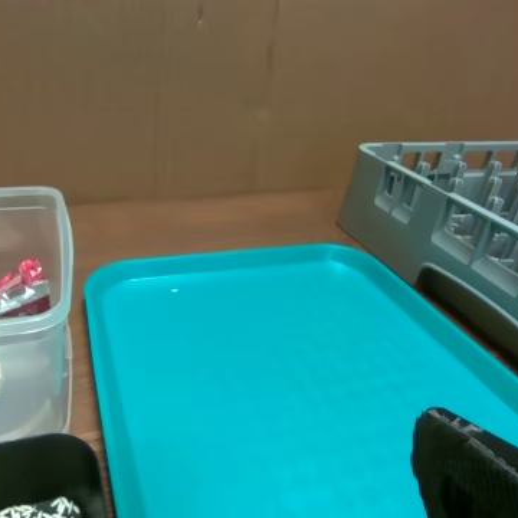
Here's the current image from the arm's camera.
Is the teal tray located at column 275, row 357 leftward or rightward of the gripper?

right

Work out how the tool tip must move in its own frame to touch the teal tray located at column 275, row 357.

right: 2.6 inches, down: 6.2 inches, forward: 8.9 inches

